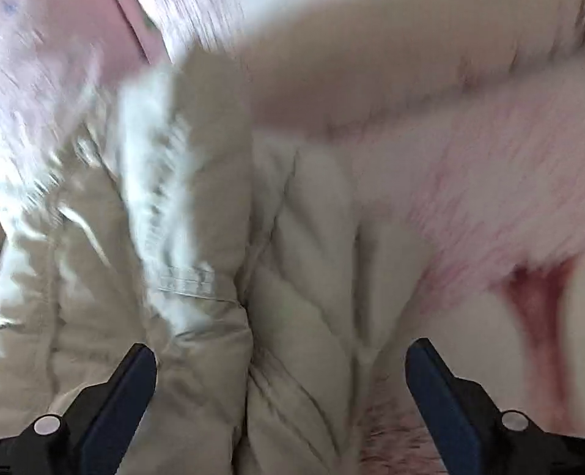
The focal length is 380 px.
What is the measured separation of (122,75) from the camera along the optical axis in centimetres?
31.6

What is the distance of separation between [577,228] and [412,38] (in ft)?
0.484

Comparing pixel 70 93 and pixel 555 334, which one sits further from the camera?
pixel 70 93

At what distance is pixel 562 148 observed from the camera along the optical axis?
178mm

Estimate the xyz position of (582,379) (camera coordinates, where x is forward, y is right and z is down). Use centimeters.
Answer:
(11.7, 12.6, 6.0)

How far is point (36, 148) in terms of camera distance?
34.9 cm

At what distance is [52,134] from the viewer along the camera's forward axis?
0.338 meters

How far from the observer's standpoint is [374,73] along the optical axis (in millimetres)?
231

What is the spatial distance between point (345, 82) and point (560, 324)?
20.1cm

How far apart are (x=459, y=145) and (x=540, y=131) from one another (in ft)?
0.184

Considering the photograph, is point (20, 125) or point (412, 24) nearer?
point (412, 24)

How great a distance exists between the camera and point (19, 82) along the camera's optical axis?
306mm

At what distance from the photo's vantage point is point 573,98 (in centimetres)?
18.8

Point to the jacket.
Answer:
(197,338)

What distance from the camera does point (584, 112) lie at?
0.179 metres

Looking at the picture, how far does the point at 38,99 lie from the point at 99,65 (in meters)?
0.087

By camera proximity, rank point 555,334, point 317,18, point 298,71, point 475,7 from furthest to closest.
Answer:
point 298,71 > point 317,18 > point 475,7 > point 555,334

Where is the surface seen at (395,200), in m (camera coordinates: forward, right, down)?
(0.217, 0.061, -0.022)
